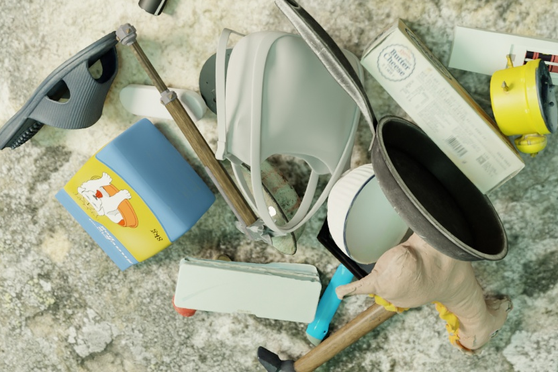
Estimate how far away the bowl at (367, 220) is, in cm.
71.7
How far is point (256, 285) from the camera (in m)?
0.817
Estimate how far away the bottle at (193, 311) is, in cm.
90.1
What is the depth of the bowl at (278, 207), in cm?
79.4
